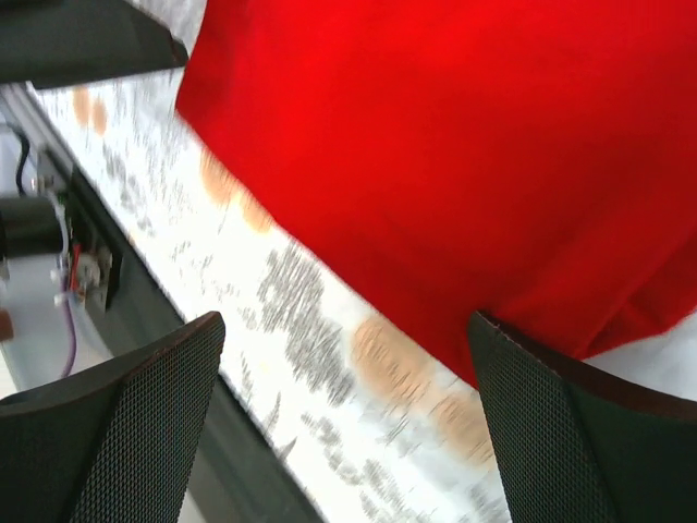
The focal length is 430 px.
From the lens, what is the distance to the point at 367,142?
0.558ft

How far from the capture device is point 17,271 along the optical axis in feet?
2.044

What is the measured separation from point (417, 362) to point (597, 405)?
10.5 cm

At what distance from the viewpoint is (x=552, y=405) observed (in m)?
0.087

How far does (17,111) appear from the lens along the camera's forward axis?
48.9cm

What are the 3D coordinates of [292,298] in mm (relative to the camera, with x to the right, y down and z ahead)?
(-29, 16, 220)

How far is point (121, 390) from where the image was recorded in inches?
3.28

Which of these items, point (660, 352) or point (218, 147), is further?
point (218, 147)

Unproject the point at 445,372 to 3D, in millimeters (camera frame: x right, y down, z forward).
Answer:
(38, 41, 167)

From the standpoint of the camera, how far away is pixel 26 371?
27.17 inches

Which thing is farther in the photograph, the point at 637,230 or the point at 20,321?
the point at 20,321

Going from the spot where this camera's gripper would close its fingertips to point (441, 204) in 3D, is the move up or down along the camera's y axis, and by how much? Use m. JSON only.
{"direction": "up", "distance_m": 0.041}

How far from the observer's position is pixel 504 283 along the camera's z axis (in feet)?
0.471

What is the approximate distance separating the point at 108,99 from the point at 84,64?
0.718 feet

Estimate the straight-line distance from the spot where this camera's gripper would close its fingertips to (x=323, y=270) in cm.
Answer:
5.7

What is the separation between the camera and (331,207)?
189 millimetres

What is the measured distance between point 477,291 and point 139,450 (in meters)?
0.113

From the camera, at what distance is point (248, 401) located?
0.860 ft

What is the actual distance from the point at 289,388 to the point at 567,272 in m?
0.158

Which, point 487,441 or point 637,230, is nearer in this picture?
point 637,230

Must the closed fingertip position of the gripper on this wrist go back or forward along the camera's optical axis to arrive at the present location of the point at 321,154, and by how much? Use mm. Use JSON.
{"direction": "forward", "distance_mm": 37}

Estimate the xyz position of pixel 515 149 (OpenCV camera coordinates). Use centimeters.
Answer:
(5.2, -3.6, 13.3)

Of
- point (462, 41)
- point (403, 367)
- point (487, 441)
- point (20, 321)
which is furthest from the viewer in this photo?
point (20, 321)

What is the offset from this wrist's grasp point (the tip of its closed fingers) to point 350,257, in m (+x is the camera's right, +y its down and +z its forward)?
(0.002, -0.023, 0.040)

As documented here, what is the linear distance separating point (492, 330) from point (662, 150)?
6.4 centimetres

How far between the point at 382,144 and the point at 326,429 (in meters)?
0.144

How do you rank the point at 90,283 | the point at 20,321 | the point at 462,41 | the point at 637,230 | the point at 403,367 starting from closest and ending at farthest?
the point at 637,230 < the point at 462,41 < the point at 403,367 < the point at 90,283 < the point at 20,321
